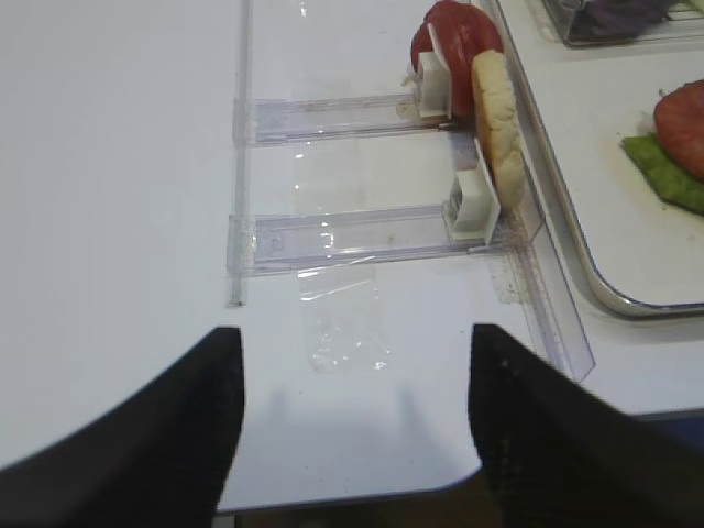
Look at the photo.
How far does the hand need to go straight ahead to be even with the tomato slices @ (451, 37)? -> Roughly 9.9 in
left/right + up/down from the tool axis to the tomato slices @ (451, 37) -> 2.4 in right; 2.5 in up
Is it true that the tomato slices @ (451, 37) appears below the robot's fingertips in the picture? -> No
